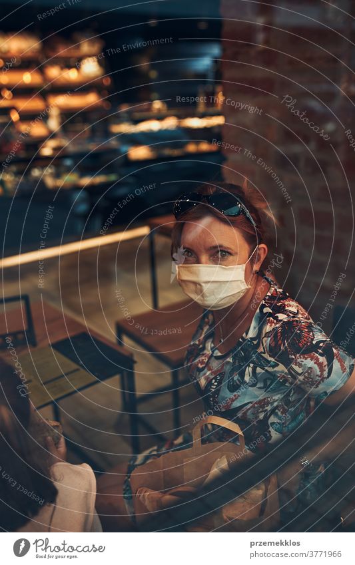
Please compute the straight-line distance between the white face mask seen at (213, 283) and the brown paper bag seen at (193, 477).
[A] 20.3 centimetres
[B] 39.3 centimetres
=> B
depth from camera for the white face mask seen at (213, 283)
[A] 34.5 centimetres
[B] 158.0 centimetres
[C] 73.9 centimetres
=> B
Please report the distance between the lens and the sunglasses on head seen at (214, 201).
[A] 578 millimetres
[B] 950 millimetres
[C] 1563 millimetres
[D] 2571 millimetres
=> C
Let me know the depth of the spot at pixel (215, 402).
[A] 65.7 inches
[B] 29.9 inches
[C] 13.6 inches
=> A
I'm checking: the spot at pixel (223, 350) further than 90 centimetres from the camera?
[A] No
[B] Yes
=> B
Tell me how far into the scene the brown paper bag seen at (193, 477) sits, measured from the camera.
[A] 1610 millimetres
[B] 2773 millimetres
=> A
